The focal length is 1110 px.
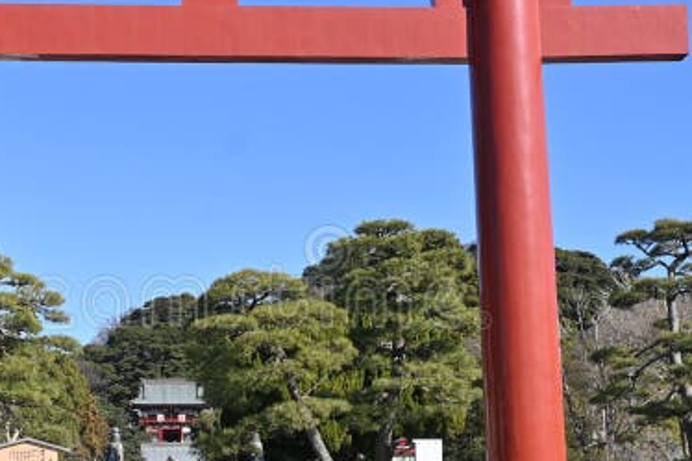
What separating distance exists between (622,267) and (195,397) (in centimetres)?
3475

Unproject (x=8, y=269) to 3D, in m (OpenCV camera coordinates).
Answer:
(-11.27, 1.28, 36.20)

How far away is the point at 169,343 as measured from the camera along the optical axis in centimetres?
7694

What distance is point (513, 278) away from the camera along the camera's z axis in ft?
38.7

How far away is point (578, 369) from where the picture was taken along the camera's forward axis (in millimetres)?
40822

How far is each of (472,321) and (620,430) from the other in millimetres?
11852

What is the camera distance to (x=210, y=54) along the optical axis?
11976 millimetres

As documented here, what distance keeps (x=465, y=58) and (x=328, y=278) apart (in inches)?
943

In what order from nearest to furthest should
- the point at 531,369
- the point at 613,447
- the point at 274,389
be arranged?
the point at 531,369 → the point at 274,389 → the point at 613,447

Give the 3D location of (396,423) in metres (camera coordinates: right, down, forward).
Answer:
(1.33, 5.11, 29.70)

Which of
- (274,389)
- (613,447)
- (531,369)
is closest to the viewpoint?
(531,369)

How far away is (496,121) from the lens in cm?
1212

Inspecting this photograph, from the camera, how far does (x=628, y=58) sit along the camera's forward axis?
40.9 ft

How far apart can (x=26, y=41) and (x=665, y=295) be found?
23.9 meters

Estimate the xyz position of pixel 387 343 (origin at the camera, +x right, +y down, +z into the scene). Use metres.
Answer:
(1.08, 3.01, 29.79)

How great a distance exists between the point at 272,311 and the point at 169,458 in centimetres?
2931

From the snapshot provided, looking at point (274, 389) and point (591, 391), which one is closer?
point (274, 389)

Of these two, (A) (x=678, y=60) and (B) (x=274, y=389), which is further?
(B) (x=274, y=389)

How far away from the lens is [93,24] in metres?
11.8

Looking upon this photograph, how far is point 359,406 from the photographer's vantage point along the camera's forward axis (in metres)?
29.1

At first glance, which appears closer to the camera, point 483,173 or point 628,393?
point 483,173

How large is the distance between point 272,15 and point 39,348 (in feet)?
87.1

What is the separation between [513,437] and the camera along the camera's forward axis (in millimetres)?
11503
